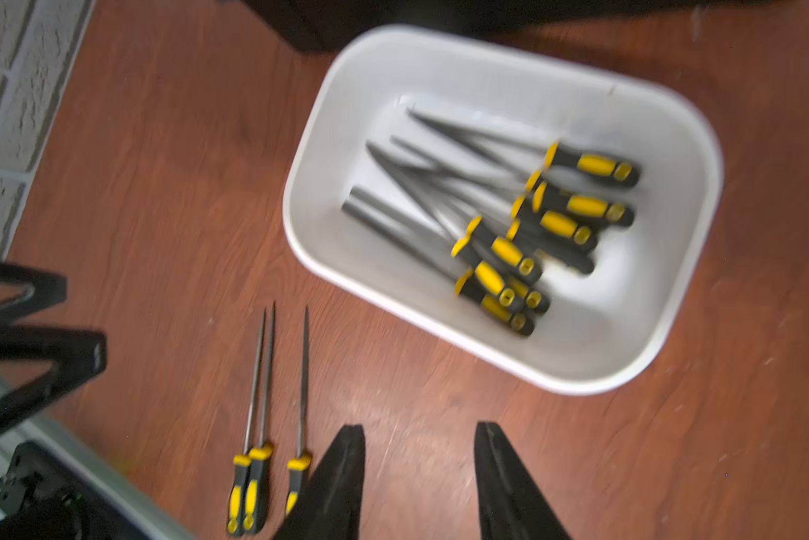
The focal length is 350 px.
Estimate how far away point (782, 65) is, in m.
0.234
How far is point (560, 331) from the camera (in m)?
0.235
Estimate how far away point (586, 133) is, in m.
0.236
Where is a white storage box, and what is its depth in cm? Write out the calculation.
Pixel: (495, 87)
Edges: (306, 126), (692, 271)
Size in the image = √((692 - 306)² + (271 - 126)²) = 412 px
Physical size ≈ 25.5 cm
Depth = focal length · physical size / size in the image = 350 · 25.5 / 412 = 21.7 cm
